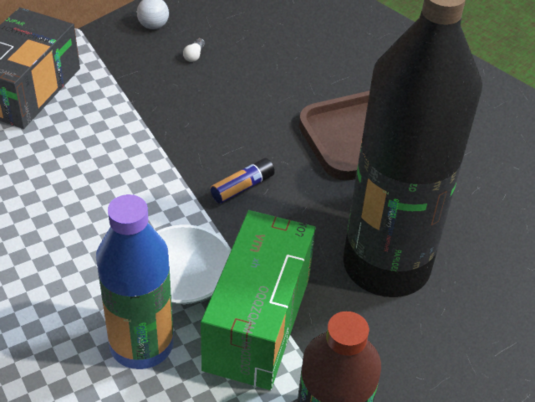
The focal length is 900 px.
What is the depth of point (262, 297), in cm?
75.9
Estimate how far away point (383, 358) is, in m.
0.815
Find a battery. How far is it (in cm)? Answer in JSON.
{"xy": [242, 180], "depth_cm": 93.5}
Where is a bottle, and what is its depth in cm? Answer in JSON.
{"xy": [135, 286], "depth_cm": 70.7}
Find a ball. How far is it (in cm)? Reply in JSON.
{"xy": [152, 13], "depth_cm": 110.8}
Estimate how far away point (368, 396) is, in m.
0.680
